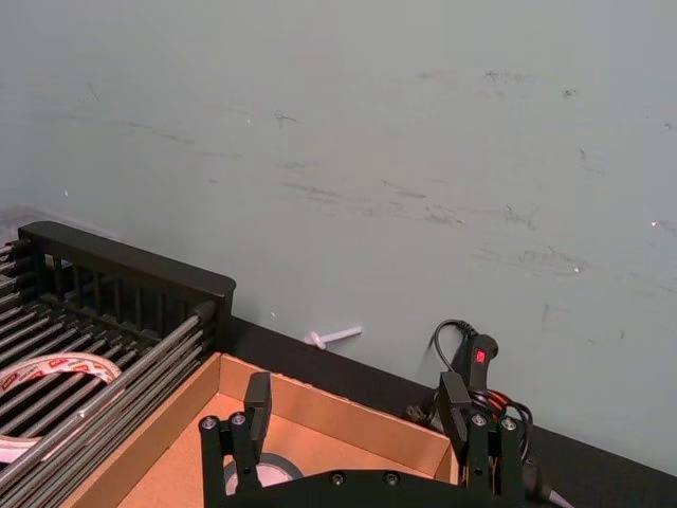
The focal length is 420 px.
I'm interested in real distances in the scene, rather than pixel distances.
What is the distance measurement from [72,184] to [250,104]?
10.32 inches

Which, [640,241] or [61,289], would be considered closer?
[640,241]

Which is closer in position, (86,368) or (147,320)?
(86,368)

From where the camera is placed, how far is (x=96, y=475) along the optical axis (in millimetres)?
230

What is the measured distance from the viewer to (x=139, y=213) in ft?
1.547

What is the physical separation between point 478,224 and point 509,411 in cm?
17.7

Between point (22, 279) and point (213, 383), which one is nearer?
point (213, 383)

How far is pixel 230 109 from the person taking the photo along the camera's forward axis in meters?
0.394

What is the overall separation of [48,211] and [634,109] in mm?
621

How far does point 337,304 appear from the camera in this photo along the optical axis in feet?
1.402

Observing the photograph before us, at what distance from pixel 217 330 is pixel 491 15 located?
0.325m

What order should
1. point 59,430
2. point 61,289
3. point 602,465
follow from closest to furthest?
1. point 59,430
2. point 602,465
3. point 61,289

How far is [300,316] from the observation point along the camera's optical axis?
0.447 m

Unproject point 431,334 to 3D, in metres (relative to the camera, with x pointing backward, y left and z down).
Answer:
(-0.407, -0.088, 0.073)

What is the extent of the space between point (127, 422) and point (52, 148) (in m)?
0.380

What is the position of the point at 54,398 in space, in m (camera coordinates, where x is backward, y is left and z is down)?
(-0.310, 0.215, 0.104)

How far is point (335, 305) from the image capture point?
42.9 cm

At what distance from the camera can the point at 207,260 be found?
463 millimetres

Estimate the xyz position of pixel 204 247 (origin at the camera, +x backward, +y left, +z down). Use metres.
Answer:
(-0.458, 0.150, -0.014)

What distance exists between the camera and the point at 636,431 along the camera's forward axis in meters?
0.374

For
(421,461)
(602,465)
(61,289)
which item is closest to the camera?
(421,461)

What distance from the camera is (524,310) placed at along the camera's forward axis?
370 mm

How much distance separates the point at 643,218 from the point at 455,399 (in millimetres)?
259
